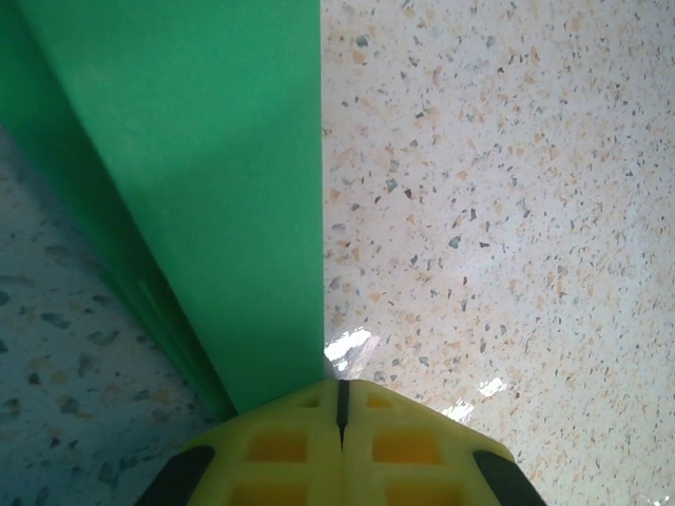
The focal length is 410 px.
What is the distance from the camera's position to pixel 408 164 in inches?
3.90

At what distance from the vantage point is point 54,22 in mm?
55

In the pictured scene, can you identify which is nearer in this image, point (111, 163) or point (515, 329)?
point (111, 163)

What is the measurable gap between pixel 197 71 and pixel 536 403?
143 mm

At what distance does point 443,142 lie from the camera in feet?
0.342

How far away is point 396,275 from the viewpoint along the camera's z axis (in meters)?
0.101

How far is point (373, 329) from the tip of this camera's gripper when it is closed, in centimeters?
1.8

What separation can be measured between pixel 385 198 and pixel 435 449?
5.4cm

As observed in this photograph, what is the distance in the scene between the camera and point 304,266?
8.4 centimetres

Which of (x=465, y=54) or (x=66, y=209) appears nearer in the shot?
(x=66, y=209)

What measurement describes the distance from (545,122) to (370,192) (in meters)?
0.070

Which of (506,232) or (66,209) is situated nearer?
(66,209)

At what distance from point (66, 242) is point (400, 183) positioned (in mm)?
69

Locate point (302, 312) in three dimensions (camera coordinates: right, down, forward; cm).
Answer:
(-0.7, 1.2, 8.5)

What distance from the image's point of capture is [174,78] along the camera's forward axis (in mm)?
64

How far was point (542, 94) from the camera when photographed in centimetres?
12.4

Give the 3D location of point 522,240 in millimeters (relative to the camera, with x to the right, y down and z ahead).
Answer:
(57, -4, 126)

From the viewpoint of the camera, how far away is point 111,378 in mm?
70

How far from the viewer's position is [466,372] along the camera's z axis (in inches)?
4.69

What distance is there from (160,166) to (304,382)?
0.171ft

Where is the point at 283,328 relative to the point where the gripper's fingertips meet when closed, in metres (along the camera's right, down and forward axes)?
(-0.012, -0.019, -0.010)

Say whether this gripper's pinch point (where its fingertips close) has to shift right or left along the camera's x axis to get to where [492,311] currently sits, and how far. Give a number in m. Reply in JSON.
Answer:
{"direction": "right", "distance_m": 0.045}

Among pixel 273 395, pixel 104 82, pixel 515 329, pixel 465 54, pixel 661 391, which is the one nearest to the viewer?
pixel 104 82

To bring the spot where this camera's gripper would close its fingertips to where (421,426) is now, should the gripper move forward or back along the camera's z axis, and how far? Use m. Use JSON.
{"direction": "back", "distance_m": 0.024}

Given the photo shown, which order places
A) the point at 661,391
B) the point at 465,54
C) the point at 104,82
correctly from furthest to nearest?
the point at 661,391 > the point at 465,54 > the point at 104,82

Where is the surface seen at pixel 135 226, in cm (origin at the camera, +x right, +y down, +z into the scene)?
(-3.3, -0.4, 6.6)

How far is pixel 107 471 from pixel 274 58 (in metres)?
0.078
